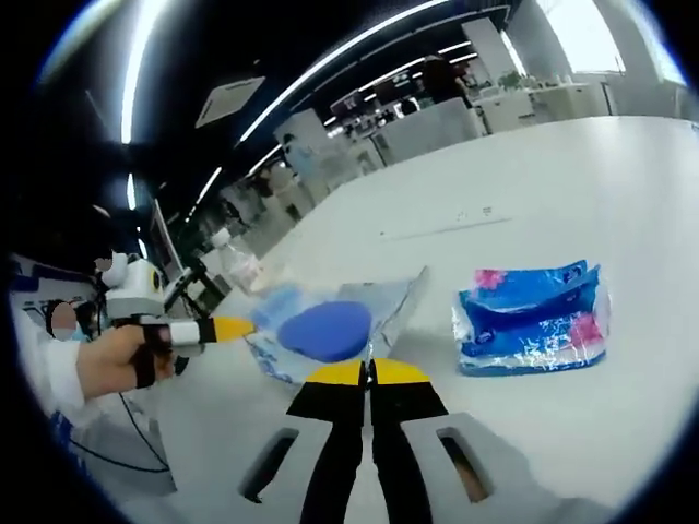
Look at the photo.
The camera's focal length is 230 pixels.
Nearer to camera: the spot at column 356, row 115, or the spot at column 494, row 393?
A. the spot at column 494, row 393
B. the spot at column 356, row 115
A. the spot at column 494, row 393

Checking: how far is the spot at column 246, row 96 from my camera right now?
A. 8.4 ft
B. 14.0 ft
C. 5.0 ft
A. 8.4 ft

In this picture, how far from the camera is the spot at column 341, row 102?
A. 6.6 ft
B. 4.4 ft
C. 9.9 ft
C. 9.9 ft

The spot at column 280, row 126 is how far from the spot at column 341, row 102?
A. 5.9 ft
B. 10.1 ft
A. 5.9 ft

